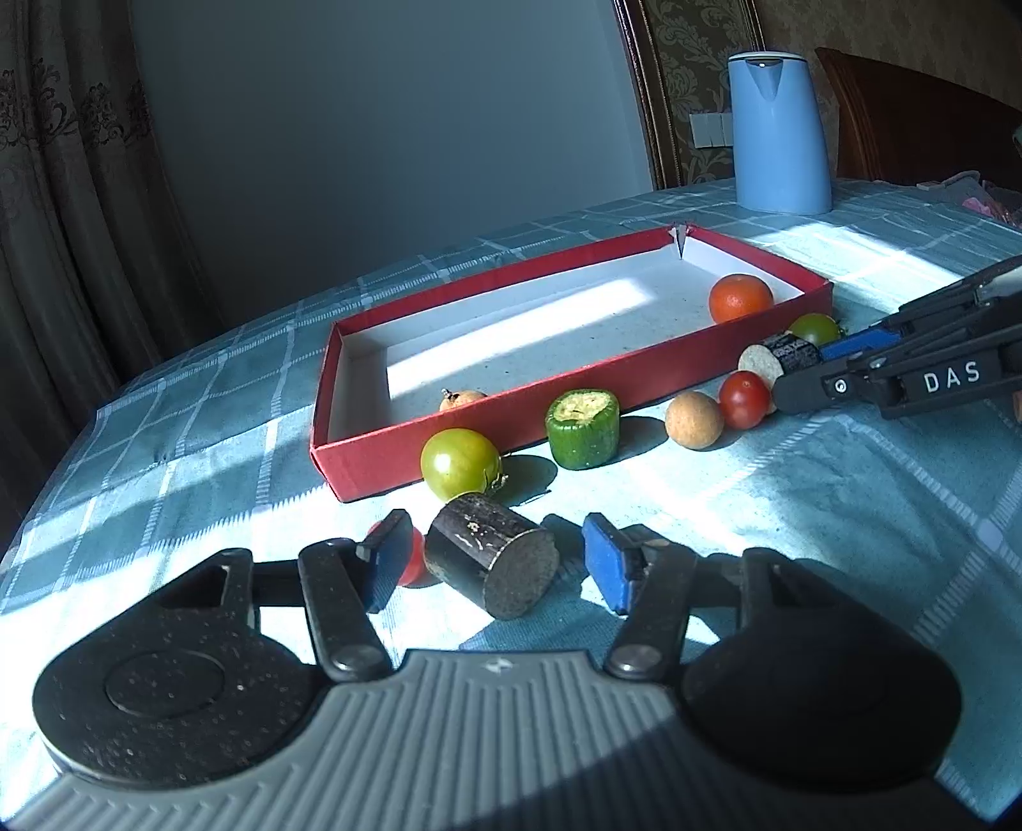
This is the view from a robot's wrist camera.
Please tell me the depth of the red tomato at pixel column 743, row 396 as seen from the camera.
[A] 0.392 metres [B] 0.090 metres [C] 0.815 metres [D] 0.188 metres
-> D
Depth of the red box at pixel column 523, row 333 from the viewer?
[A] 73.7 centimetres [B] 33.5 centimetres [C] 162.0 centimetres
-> B
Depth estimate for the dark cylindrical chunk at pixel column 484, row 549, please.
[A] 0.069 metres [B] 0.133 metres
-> B
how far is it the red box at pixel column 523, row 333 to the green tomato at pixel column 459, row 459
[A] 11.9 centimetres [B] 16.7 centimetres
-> B
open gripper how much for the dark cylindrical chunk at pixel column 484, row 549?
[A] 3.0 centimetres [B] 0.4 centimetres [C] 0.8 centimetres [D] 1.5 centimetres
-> A
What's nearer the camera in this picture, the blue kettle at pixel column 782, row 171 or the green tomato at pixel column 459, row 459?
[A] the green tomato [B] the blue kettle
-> A
